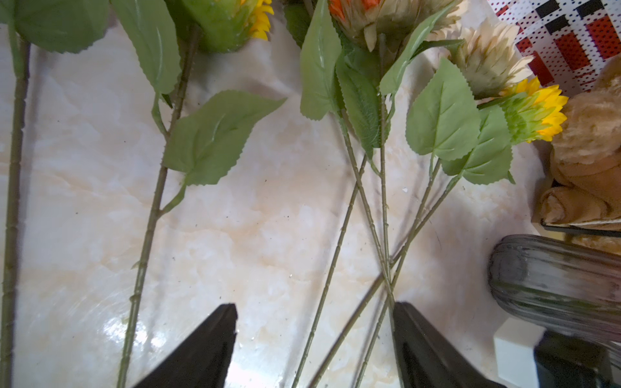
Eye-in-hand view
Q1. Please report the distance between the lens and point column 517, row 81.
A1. That's 22.7 cm.

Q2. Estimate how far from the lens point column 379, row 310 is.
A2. Roughly 22.8 cm from the viewpoint.

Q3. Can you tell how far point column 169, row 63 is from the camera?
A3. 12.5 cm.

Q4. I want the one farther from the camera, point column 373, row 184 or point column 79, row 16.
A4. Point column 373, row 184 is further away.

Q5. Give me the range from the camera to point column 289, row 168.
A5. The depth is 19.9 cm.

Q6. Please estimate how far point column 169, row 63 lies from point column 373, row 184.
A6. Approximately 19.3 cm.

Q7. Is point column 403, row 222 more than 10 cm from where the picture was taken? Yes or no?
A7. Yes

